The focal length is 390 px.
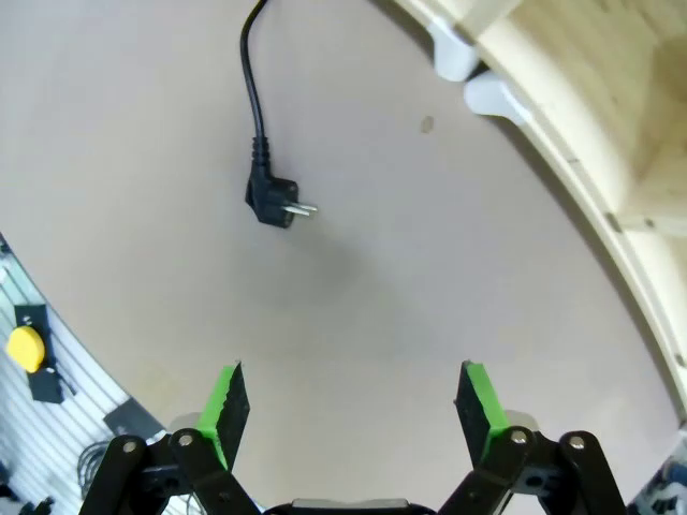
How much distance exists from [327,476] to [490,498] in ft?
1.02

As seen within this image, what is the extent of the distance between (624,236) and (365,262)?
0.22 m

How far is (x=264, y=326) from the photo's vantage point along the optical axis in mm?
313

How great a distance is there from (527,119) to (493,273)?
0.13 metres

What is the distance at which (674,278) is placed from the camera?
0.27 meters

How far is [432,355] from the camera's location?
1.074 ft

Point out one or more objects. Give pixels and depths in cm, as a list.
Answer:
- plug (274, 203): 27.6 cm

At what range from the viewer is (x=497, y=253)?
0.32m

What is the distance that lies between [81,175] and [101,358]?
0.550ft

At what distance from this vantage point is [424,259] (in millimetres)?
317

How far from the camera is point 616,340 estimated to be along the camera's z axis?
34.4 cm

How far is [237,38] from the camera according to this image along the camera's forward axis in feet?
0.94

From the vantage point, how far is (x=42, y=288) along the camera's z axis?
0.29m

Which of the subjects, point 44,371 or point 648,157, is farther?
point 44,371

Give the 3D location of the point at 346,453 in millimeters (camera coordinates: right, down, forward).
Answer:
(2, 174, 333)

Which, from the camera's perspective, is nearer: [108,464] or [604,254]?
[108,464]

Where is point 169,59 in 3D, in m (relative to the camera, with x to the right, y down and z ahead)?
(-0.153, -0.180, 0.282)

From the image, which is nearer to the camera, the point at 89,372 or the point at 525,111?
the point at 525,111
